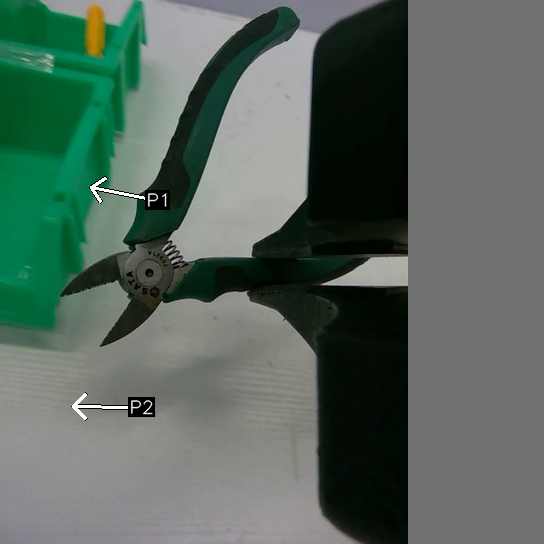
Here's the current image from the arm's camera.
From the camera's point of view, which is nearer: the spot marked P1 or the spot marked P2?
That's the spot marked P2.
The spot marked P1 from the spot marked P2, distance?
Approximately 16.1 cm.
